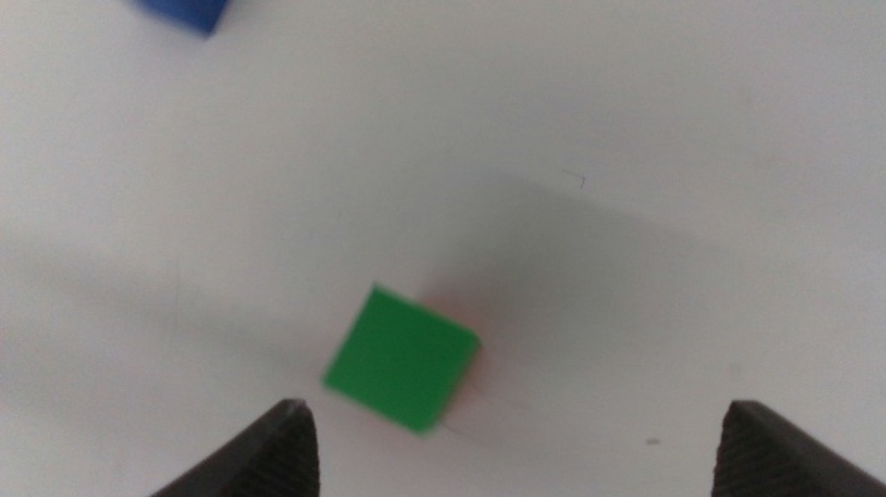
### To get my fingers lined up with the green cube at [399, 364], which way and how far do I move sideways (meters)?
left 0.04 m

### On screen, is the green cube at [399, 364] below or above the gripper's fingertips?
above

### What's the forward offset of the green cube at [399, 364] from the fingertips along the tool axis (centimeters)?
15 cm

